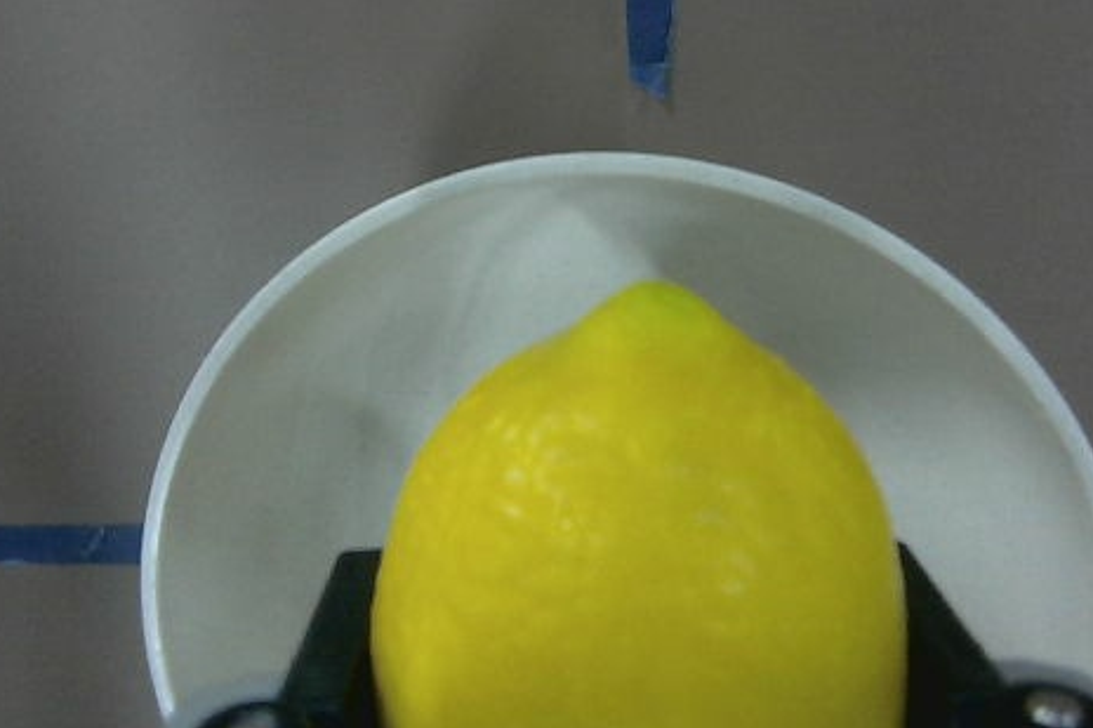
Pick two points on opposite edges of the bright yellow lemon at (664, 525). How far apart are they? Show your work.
True size: about 6.2 cm
Opposite edges: (392, 525), (889, 525)
Size in pixels = 889 - 392 = 497 px
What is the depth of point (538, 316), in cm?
22.1
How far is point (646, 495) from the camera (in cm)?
12.6
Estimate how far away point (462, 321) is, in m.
0.220
